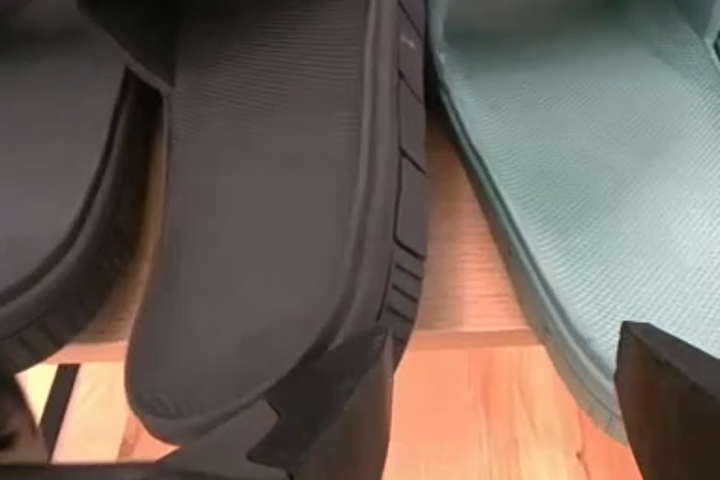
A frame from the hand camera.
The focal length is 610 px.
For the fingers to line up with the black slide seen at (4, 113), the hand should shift 14.9 cm left.
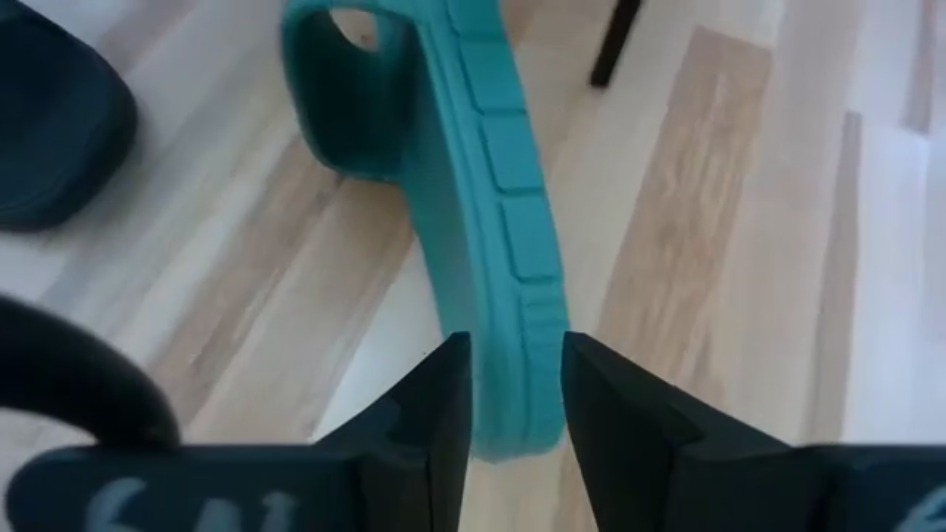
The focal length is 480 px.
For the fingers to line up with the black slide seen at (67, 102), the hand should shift 18.1 cm left.
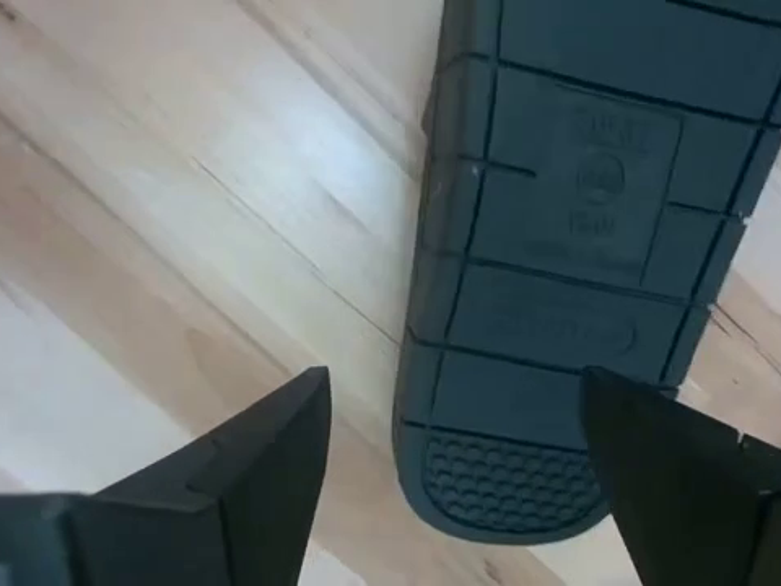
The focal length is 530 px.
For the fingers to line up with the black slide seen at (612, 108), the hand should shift 4.0 cm right.
